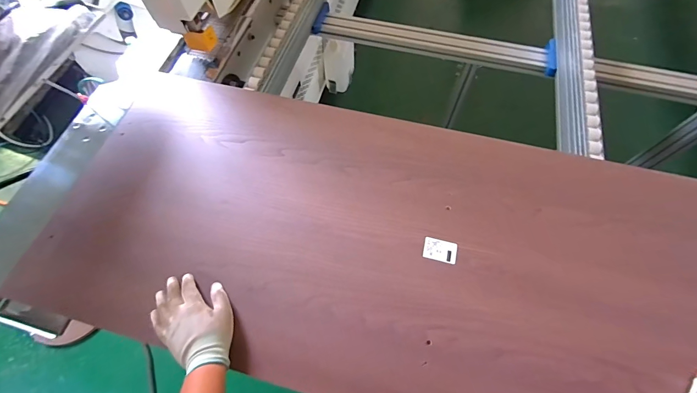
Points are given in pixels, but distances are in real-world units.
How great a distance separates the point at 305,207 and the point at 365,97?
50.25 inches

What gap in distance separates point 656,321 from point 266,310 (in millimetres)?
677

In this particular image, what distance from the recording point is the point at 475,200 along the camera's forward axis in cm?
65.4

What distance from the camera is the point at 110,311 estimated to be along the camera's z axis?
0.60 meters

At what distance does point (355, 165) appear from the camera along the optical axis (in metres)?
0.70

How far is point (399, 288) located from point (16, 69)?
811 millimetres

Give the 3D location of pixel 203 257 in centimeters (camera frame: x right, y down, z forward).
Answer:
(-27.5, 11.5, 62.3)

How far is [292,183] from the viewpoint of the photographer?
26.56 inches

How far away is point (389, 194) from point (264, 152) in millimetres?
285

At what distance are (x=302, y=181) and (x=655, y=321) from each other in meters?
0.69

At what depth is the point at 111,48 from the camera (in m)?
1.75

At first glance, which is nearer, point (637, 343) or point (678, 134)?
point (637, 343)

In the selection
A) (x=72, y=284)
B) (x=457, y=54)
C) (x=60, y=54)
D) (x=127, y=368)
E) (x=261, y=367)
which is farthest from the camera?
(x=127, y=368)

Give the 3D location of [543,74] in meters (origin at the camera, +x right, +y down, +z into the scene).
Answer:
(0.608, -0.380, 1.020)

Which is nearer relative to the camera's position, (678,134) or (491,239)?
(491,239)

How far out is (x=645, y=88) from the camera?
104.0 centimetres

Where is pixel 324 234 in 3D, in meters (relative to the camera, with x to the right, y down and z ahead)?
(-0.046, 0.074, 0.634)

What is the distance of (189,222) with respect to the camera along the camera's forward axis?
65.0 cm

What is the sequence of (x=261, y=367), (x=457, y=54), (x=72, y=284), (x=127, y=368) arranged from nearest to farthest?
(x=261, y=367), (x=72, y=284), (x=457, y=54), (x=127, y=368)

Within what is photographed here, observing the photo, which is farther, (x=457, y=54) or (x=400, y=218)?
(x=457, y=54)

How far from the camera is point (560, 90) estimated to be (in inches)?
36.25

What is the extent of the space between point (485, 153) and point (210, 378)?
2.072 feet

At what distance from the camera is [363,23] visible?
111.0cm
